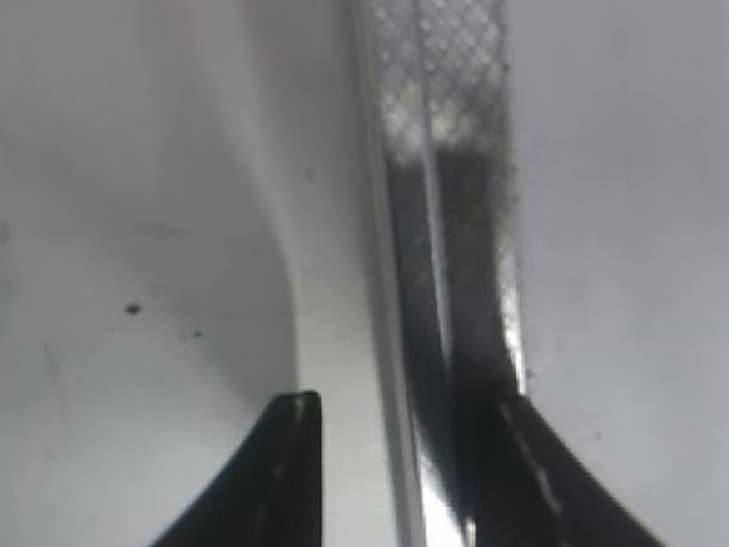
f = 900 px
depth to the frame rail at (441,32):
0.11 m
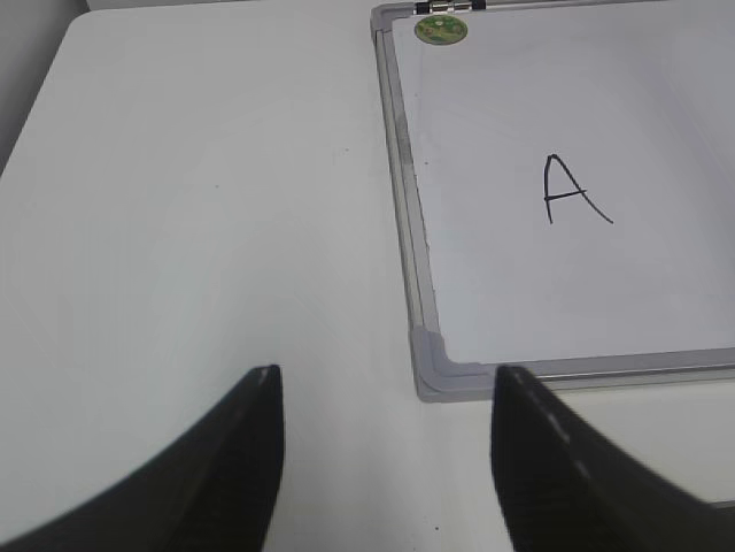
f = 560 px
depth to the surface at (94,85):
0.57 m
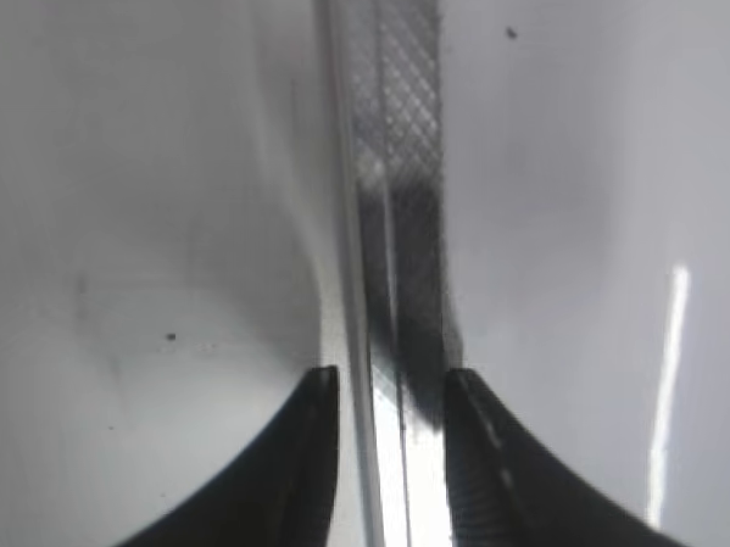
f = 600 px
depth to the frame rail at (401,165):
0.11 m
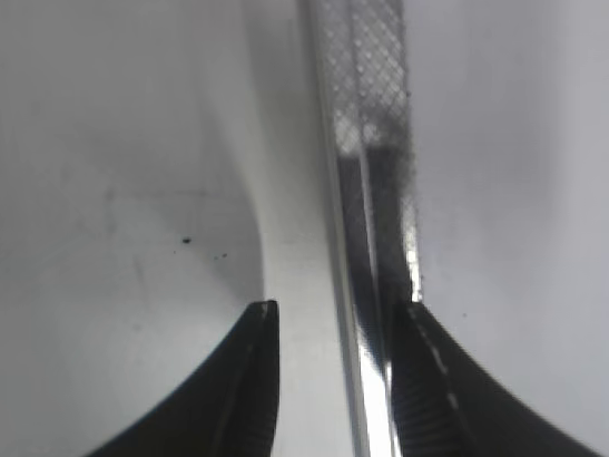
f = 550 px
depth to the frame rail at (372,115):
0.11 m
